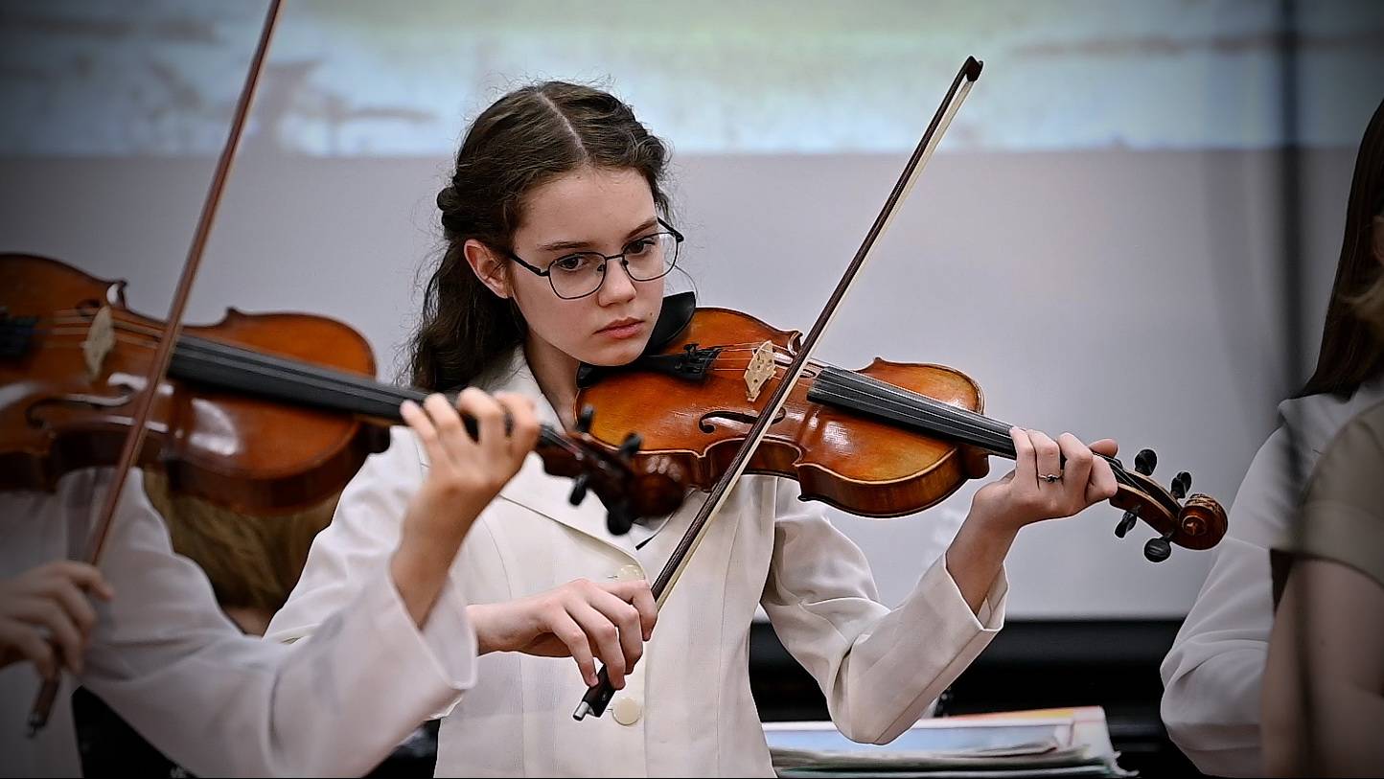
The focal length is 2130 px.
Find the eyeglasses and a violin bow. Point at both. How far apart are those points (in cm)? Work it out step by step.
Eyeglasses: at (594, 263), depth ≈ 179.4 cm
Violin bow: at (798, 367), depth ≈ 173.8 cm
Difference across the image ≈ 19.1 cm
Depth difference = 179.4 - 173.8 = 5.6 cm
Straight-line distance = sqrt(difference across the image^2 + depth difference^2) = sqrt(19.1^2 + 5.6^2) = 19.9 cm
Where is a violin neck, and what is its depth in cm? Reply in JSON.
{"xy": [296, 380], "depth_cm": 151.0}
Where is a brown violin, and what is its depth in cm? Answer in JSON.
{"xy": [838, 426], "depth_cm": 178.3}
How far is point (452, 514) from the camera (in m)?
1.477
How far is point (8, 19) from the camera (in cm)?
160.5
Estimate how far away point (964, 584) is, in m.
1.771
